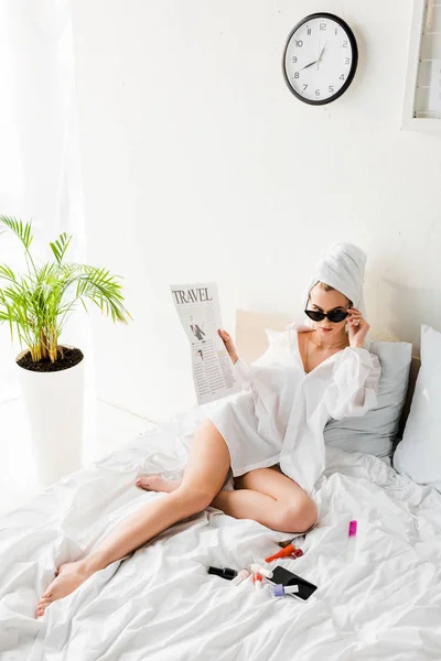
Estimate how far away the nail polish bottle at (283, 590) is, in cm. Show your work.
Opposite edges: (272, 591), (298, 589)
True span ≈ 6.2 cm
Apparent span = √((298 − 272)² + (591 − 589)²) = 26 px
Focal length ≈ 670 px
Distance from the camera = focal length × true span ÷ apparent span = 670 × 6.2 ÷ 26 = 159.8 cm
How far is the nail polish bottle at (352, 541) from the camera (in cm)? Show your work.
Opposite edges: (353, 519), (350, 562)
True span ≈ 11.1 cm
Apparent span = √((353 − 350)² + (562 − 519)²) = 43 px
Distance from the camera = focal length × true span ÷ apparent span = 670 × 11.1 ÷ 43 = 173.0 cm
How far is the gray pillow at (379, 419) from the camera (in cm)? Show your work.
Opposite edges: (383, 340), (355, 452)
True span ≈ 35.9 cm
Apparent span = √((383 − 355)² + (452 − 340)²) = 115 px
Distance from the camera = focal length × true span ÷ apparent span = 670 × 35.9 ÷ 115 = 209.2 cm
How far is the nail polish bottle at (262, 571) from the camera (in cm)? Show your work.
Opposite edges: (249, 566), (272, 575)
True span ≈ 6.0 cm
Apparent span = √((272 − 249)² + (575 − 566)²) = 25 px
Distance from the camera = focal length × true span ÷ apparent span = 670 × 6.0 ÷ 25 = 160.8 cm
